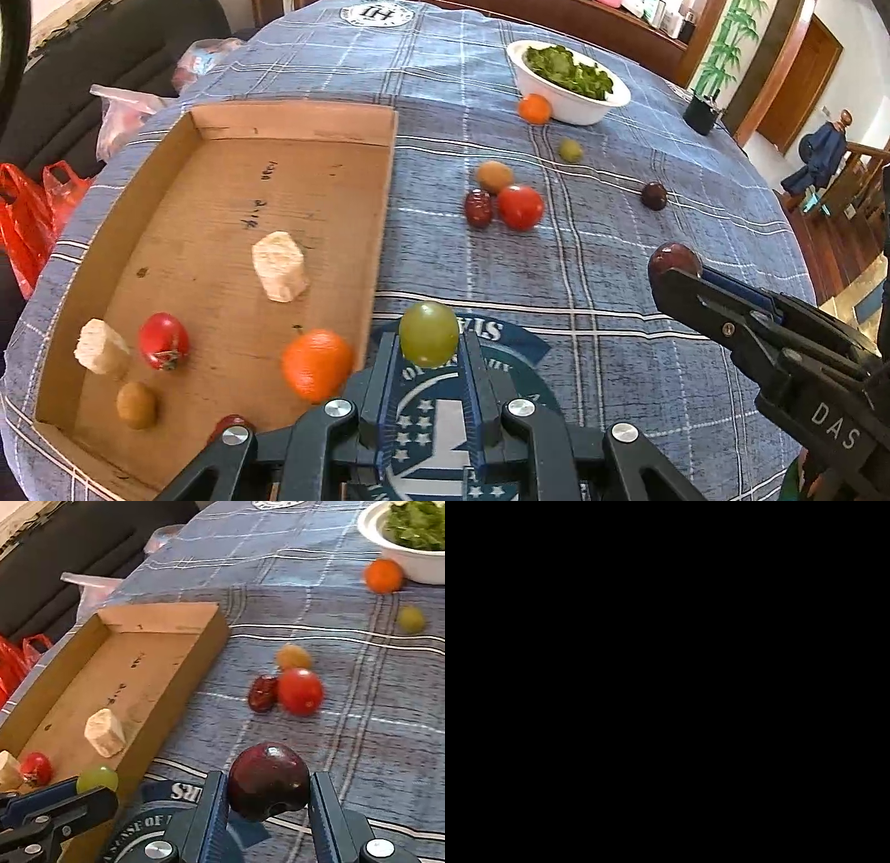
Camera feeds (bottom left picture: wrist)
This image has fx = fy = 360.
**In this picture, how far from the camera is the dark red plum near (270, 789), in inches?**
Roughly 4.4 inches.

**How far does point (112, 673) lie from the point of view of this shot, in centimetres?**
Point (112, 673) sits about 38.3 centimetres away.

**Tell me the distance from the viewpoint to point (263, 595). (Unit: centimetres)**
About 35.9 centimetres from the camera.

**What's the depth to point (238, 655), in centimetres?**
Looks like 32.1 centimetres.

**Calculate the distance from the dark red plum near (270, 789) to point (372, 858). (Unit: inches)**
My estimate is 1.8 inches.

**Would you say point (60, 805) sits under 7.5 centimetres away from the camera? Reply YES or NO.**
NO

